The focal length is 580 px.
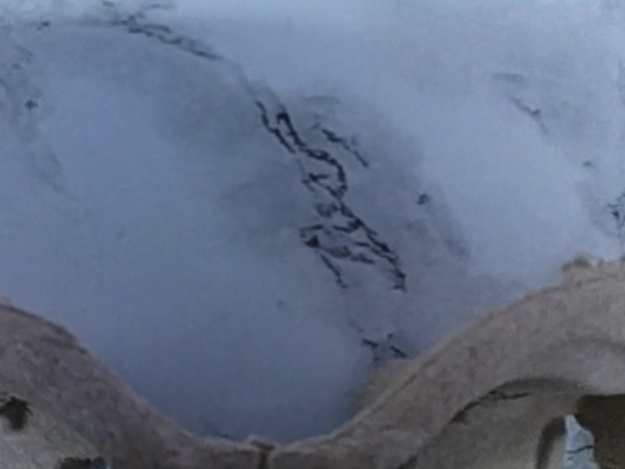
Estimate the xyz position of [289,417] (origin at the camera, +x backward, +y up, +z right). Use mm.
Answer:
(-109, -35, -4)

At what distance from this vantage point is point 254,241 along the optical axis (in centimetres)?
10.3

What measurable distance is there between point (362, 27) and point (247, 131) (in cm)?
2.9

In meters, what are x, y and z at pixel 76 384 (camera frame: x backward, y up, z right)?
(-0.058, -0.017, -0.026)

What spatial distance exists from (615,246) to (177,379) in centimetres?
9.7

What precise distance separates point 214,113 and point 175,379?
0.049 meters

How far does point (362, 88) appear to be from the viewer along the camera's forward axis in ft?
0.338

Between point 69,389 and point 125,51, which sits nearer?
point 69,389

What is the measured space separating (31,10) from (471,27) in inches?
3.25

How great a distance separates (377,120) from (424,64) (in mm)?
14

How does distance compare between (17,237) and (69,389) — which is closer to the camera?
(69,389)

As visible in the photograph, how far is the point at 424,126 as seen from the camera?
0.348 ft

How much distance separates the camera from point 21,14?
0.295ft

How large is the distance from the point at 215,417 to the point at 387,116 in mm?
65

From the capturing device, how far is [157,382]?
10.3cm

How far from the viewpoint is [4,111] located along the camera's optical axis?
92 millimetres

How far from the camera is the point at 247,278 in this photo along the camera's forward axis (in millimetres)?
104

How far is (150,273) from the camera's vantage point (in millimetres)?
100

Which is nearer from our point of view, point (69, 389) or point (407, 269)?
point (69, 389)

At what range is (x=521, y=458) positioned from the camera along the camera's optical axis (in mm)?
101

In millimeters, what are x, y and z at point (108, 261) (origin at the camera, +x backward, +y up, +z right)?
(-99, -5, -36)
